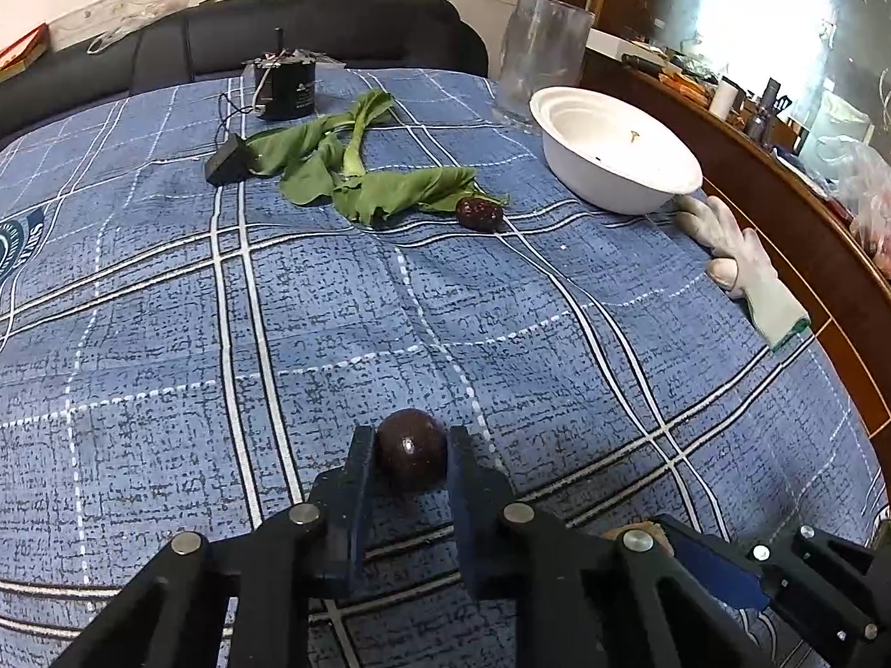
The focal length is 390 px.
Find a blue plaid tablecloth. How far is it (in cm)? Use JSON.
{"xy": [349, 320], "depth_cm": 15.8}
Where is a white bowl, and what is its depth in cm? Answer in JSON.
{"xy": [616, 152], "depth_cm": 29.2}
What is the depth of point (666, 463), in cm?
13.5
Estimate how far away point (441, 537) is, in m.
0.113
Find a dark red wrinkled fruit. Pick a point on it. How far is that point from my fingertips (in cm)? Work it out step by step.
Where the fingertips would meet: pixel (410, 437), depth ≈ 13.1 cm
Dark red wrinkled fruit: pixel (478, 215), depth ≈ 21.0 cm
Forward = object depth - fingertip depth = 21.0 - 13.1 = 7.9 cm
Right of the fingertips ≈ 3.8 cm
Down from the fingertips ≈ -10.2 cm
Straight-line distance = √(forward² + right² + down²) = √(7.9² + 3.8² + (-10.2)²) = 13.4 cm
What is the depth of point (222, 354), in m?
0.140
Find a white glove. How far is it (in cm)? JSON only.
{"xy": [745, 276], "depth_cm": 20.8}
